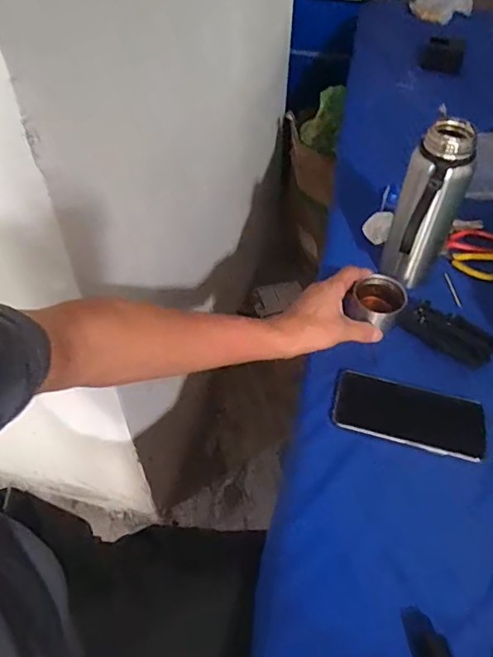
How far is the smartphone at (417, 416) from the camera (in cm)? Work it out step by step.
Opposite edges: (333, 398), (486, 436)
Actual size across the view ≈ 17.9 cm
Apparent size = √((486 - 333)² + (436 - 398)²) = 158 px
Focal length ≈ 500 px
Distance from the camera = focal length × actual size / apparent size = 500 × 17.9 / 158 = 56.6 cm
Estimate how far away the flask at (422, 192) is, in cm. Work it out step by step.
Opposite edges: (460, 118), (400, 283)
Actual size across the view ≈ 22.4 cm
Apparent size = √((460 - 400)² + (283 - 118)²) = 176 px
Distance from the camera = focal length × actual size / apparent size = 500 × 22.4 / 176 = 63.6 cm
